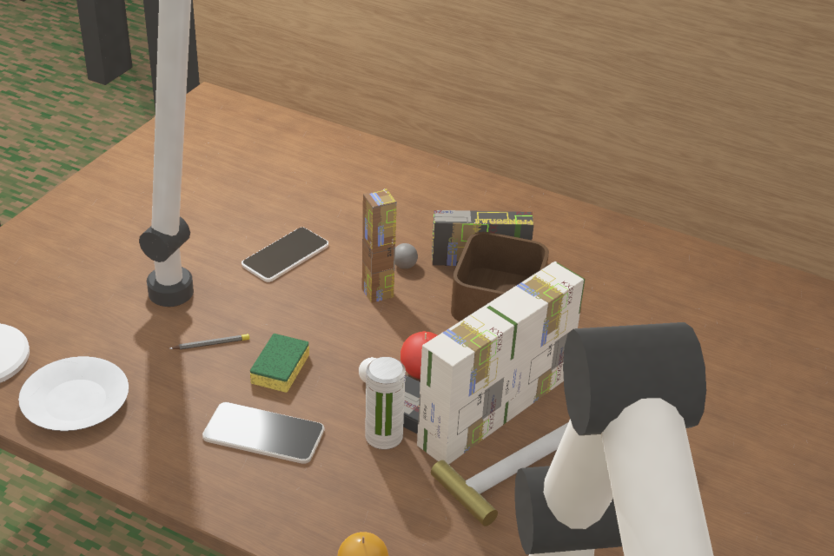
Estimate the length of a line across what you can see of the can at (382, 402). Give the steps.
Physical size ≈ 5.1 cm
Opposite edges: (365, 402), (403, 403)
Apparent size = √((403 - 365)² + (403 - 402)²) = 38 px
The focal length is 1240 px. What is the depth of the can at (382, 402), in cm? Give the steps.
Depth = focal length × physical size / apparent size = 1240 × 5.1 / 38 = 166.4 cm
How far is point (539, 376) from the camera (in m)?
1.793
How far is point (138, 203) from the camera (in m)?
2.180
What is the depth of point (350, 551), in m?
1.522
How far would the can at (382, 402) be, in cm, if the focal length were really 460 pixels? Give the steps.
Depth = focal length × physical size / apparent size = 460 × 5.1 / 38 = 61.7 cm
